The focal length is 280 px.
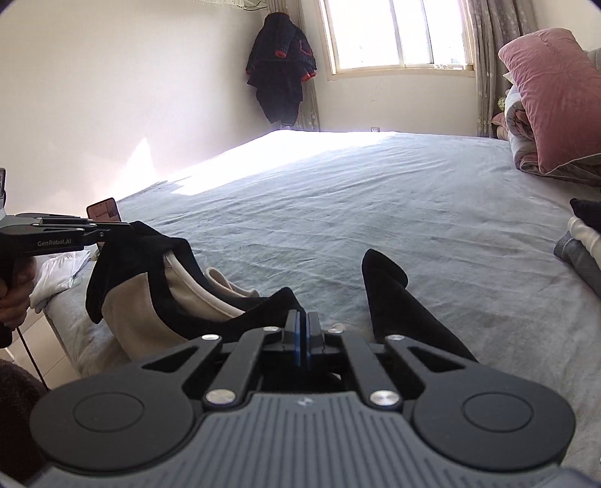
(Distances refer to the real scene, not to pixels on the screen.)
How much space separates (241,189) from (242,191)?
2.4 cm

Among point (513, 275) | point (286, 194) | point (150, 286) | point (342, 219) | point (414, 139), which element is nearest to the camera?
point (150, 286)

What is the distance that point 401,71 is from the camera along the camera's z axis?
2.077 meters

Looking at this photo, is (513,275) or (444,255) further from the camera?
(444,255)

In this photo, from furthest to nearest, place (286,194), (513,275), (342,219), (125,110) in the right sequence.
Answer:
1. (125,110)
2. (286,194)
3. (342,219)
4. (513,275)

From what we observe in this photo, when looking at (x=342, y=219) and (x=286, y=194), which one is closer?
(x=342, y=219)

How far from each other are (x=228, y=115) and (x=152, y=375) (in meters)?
2.560

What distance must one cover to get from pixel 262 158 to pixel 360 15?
7.122 feet

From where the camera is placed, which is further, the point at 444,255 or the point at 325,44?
the point at 325,44

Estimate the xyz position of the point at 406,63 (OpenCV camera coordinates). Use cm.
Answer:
(98.2, -176.8, 210.1)

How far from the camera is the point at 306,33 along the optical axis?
222.9 cm

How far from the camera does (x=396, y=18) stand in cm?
186.4

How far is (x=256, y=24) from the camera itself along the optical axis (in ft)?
7.144

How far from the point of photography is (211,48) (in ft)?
6.099

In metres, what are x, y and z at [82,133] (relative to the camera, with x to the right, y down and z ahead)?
(-1.359, -0.711, 1.208)

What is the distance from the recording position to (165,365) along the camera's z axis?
0.231 ft

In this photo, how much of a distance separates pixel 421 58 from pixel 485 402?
9.503ft

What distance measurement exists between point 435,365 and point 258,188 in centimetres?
80.7

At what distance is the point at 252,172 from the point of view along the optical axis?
3.343 feet

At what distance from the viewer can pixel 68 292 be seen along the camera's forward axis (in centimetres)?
46.2

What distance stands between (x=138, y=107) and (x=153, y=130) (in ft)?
0.703

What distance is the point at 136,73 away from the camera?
1.394 meters

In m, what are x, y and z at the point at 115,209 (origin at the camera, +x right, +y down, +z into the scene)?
(-0.430, -0.091, 0.531)
